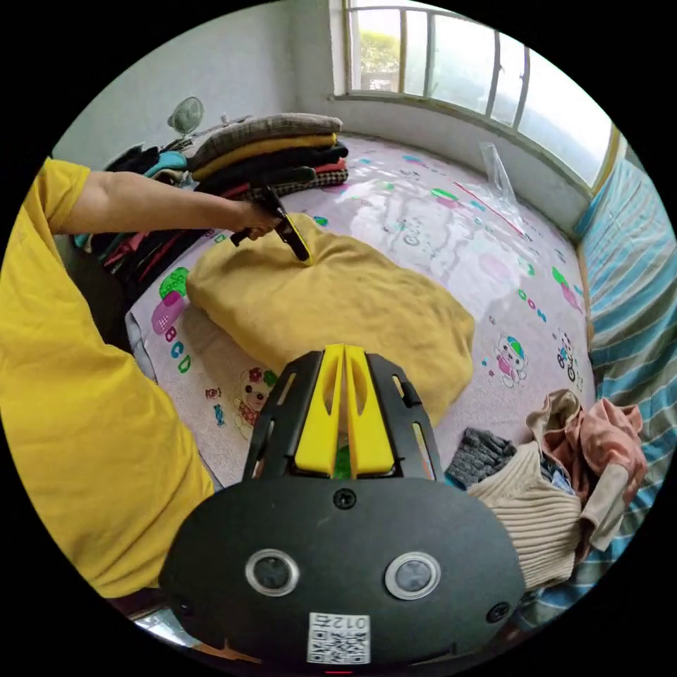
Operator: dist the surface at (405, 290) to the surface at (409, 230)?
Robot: roughly 37.4 centimetres
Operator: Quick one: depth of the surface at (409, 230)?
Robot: roughly 60.0 centimetres
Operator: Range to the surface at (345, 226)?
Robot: roughly 59.8 centimetres
